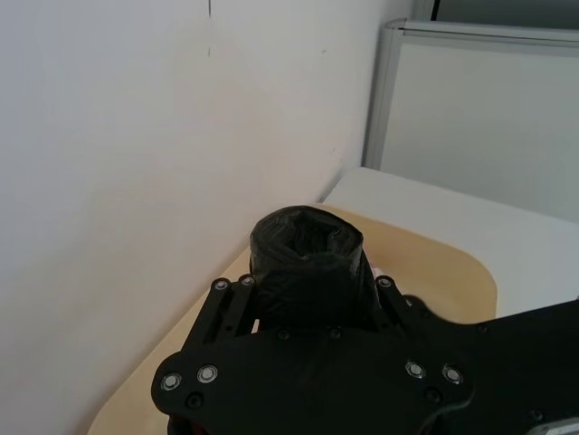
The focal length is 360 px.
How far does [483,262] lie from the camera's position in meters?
0.454

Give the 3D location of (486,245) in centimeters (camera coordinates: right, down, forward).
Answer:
(27.0, 3.6, 48.3)

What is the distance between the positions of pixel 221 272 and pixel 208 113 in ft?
0.538

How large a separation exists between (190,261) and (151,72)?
0.521ft

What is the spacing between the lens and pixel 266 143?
0.362 m

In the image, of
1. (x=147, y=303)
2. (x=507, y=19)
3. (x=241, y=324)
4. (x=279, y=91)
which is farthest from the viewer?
(x=507, y=19)

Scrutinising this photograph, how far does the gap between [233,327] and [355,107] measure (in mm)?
528

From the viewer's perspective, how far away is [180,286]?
309 mm

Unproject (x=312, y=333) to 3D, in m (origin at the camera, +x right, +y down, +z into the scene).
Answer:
(0.008, 0.037, 0.115)

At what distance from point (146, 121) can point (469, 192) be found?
635 mm

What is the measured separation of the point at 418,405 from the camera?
89 mm

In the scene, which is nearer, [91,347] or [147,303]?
[91,347]

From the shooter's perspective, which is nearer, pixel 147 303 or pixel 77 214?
pixel 77 214

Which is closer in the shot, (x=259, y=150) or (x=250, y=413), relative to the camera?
(x=250, y=413)

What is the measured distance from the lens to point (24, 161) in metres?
0.166

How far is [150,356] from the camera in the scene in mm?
286

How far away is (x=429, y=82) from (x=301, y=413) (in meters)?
0.632

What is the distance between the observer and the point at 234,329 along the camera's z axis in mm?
129

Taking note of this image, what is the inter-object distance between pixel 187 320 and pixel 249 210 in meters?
0.124

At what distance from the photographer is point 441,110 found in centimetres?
62.0

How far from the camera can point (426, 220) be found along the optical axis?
20.59 inches

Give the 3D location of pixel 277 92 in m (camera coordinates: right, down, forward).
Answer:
(-0.011, -0.124, 0.352)

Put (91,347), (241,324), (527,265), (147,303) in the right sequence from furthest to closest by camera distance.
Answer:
1. (527,265)
2. (147,303)
3. (91,347)
4. (241,324)
